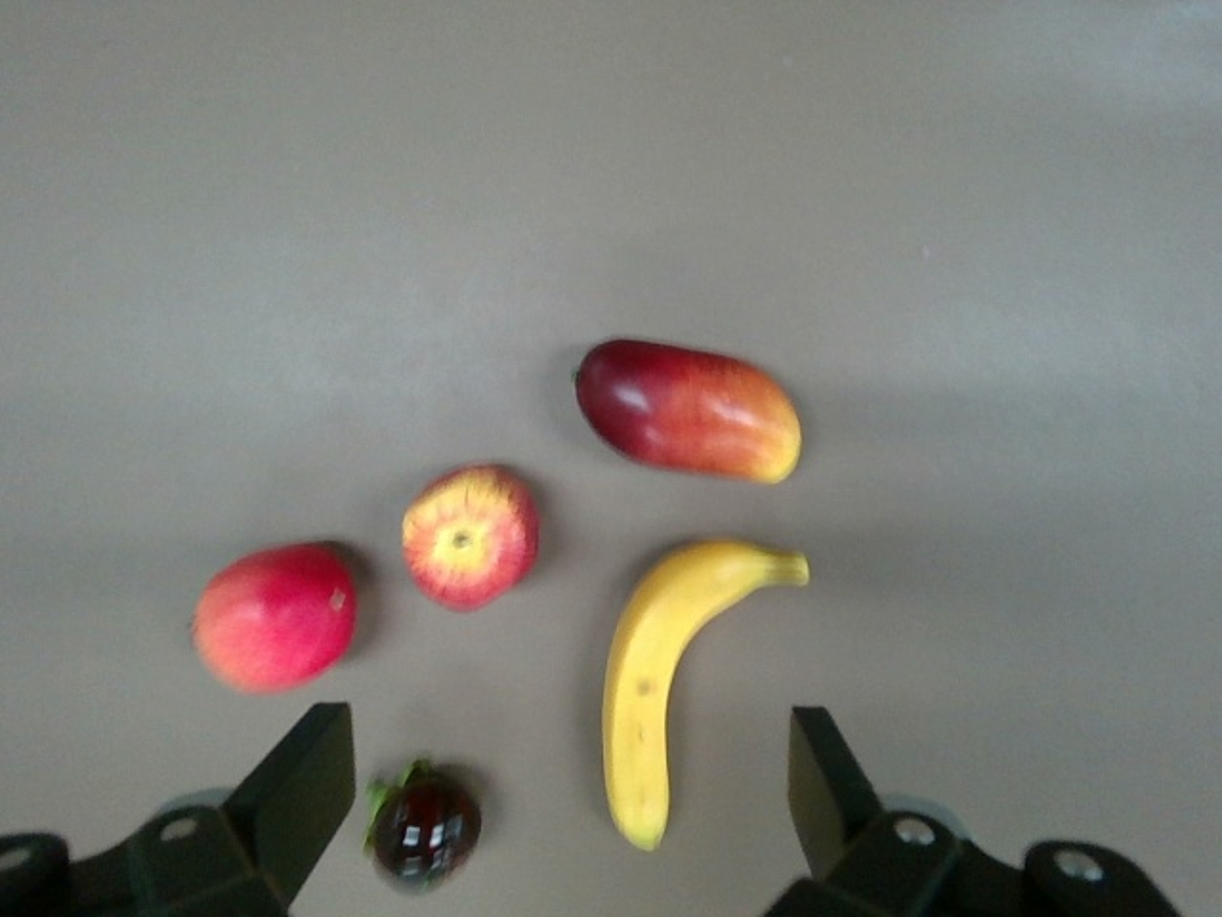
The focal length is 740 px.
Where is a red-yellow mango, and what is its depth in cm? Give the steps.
Pixel: (688, 405)
Endpoints: (577, 392), (801, 429)
Apparent span = sqrt((801 - 577)^2 + (429 - 392)^2) = 227 px
True span: about 11.8 cm
Distance from the camera = focal length * true span / apparent span = 740 * 11.8 / 227 = 38.5 cm
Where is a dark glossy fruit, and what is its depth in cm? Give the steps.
Pixel: (424, 826)
Endpoints: (387, 797), (462, 863)
Apparent span = sqrt((462 - 387)^2 + (863 - 797)^2) = 100 px
True span: about 5.5 cm
Distance from the camera = focal length * true span / apparent span = 740 * 5.5 / 100 = 40.7 cm
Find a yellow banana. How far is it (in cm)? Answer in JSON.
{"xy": [661, 669], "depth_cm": 40.0}
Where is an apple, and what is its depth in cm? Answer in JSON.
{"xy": [466, 533], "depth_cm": 36.4}
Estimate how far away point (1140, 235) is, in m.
0.41
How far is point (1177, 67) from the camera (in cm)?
39.7
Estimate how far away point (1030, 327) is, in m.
0.41
